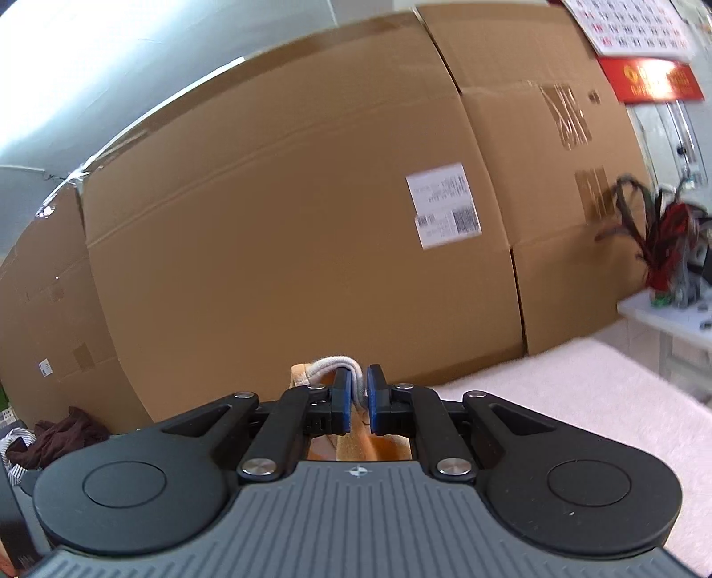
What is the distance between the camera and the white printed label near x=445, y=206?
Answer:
15.3 in
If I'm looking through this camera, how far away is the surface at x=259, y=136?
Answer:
15.5 in
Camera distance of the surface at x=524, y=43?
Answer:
13.7 in
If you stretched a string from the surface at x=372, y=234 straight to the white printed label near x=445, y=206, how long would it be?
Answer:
3.8 in
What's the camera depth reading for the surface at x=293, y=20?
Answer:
41.8 in
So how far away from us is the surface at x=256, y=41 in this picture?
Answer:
44.2 in
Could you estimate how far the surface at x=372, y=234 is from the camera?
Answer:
15.8 in
